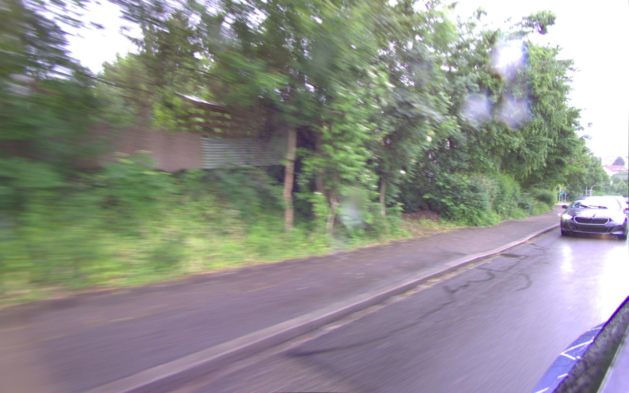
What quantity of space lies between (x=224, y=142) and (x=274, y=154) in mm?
1508

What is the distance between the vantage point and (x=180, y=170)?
8666 millimetres

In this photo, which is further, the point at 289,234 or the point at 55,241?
the point at 289,234

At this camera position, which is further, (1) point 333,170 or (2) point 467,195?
(2) point 467,195

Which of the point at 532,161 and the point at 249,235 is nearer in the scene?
the point at 249,235

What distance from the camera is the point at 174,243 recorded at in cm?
608

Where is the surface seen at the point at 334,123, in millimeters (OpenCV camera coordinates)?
(533, -1443, 7048)

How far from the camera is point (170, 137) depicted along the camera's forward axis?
8.29 meters

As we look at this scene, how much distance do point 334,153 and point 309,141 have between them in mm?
2624

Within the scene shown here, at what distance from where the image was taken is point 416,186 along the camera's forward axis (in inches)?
571

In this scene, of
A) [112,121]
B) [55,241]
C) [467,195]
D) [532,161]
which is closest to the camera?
[55,241]

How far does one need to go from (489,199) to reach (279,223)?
930cm

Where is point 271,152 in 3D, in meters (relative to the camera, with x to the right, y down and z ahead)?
(-1.31, -1.31, 11.04)

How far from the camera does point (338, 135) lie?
730 cm

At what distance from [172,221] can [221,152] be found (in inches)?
123

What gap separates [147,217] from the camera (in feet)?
19.6

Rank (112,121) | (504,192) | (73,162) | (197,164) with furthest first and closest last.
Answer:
1. (504,192)
2. (197,164)
3. (112,121)
4. (73,162)

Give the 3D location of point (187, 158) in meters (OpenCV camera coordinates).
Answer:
(-3.29, -0.88, 8.68)

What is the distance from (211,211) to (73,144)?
117 inches

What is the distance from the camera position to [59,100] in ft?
18.3

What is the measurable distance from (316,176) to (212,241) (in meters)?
3.16

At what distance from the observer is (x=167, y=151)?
27.3ft

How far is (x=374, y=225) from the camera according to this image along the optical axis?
8726 millimetres
